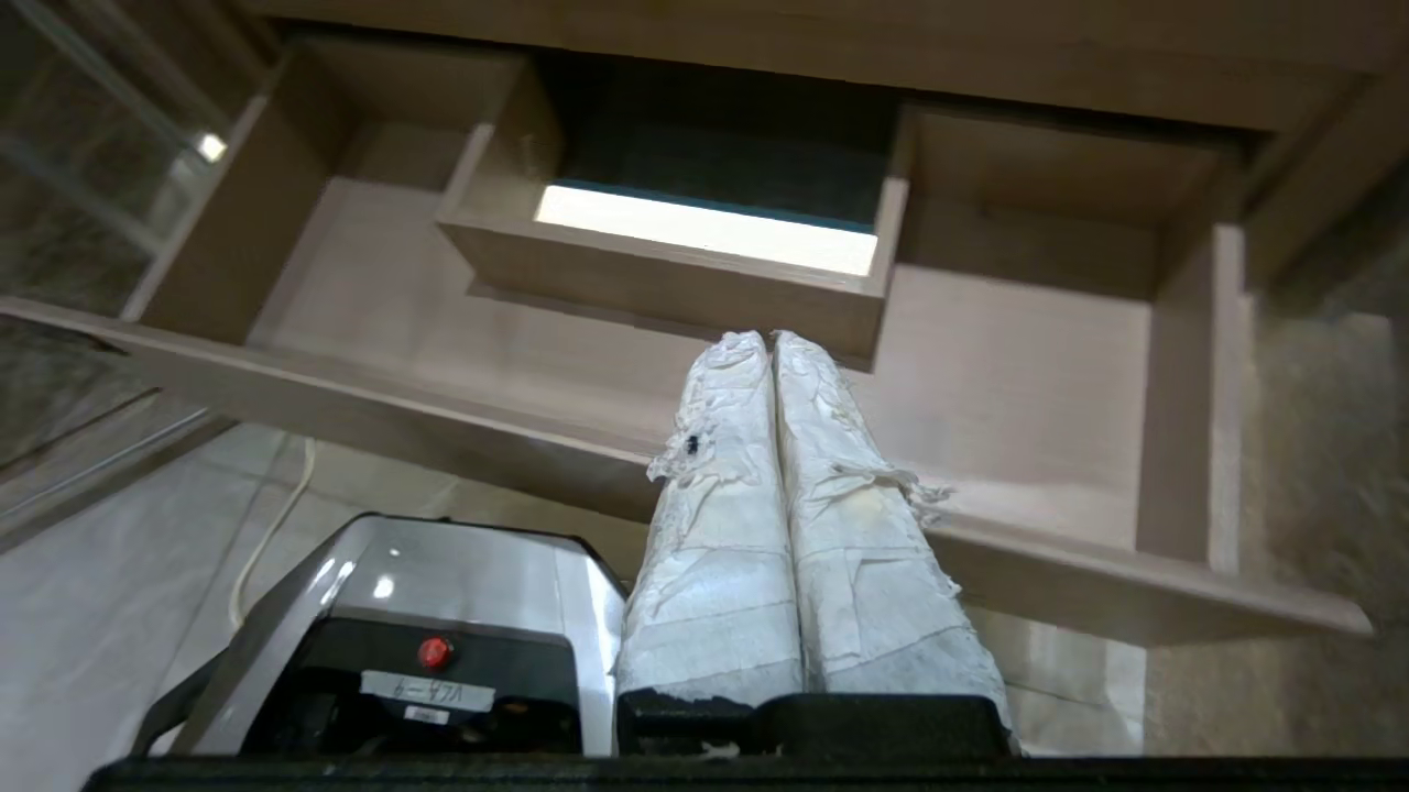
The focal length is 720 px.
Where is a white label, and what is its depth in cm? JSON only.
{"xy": [393, 685], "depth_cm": 62.9}
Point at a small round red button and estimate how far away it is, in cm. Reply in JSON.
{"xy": [433, 652], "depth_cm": 62.9}
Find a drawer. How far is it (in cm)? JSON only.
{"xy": [1044, 388], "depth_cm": 66.1}
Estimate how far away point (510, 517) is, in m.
0.94
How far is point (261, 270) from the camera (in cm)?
78.5
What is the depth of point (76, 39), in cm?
67.4
